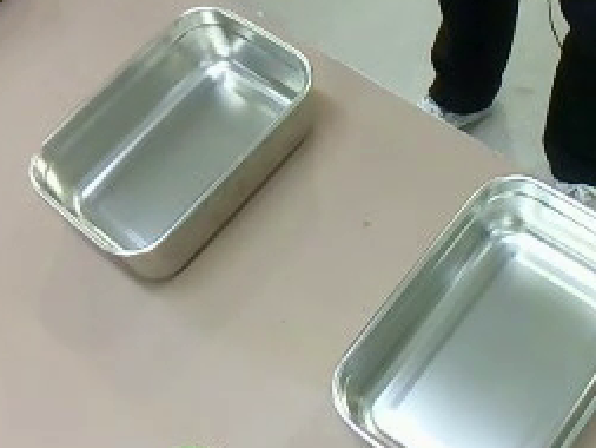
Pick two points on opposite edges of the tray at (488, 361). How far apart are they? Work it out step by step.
Actual span ≈ 13.0 cm
Edge pixels: (409, 273), (595, 406)
Span in pixels = √((595 − 409)² + (406 − 273)²) = 229 px
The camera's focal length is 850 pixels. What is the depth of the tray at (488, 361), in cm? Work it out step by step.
Distance from the camera = focal length × actual span ÷ span in pixels = 850 × 13.0 ÷ 229 = 48.3 cm
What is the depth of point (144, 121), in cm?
60.4
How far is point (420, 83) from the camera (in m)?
1.775
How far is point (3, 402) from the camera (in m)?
0.510
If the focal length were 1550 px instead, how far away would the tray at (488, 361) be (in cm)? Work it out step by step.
Distance from the camera = focal length × actual span ÷ span in pixels = 1550 × 13.0 ÷ 229 = 88.0 cm
